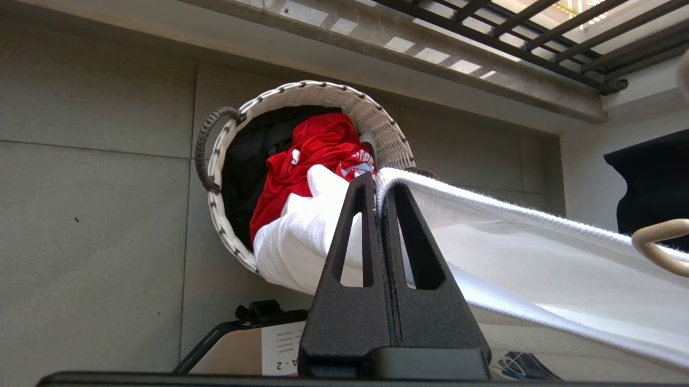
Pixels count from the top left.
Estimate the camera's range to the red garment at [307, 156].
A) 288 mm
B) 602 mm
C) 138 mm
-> B)
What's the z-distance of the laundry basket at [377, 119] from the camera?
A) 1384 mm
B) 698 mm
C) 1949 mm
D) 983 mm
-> B)
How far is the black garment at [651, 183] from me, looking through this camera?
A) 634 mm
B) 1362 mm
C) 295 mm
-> A)
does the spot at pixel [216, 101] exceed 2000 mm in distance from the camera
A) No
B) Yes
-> A)
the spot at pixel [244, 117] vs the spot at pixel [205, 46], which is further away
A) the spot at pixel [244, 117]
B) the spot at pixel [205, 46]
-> B)
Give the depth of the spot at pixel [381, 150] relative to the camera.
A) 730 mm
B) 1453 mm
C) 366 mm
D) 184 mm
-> A)
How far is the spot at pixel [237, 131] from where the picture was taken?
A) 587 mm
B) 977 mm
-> A)
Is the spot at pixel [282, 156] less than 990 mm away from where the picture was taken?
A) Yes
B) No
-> A)
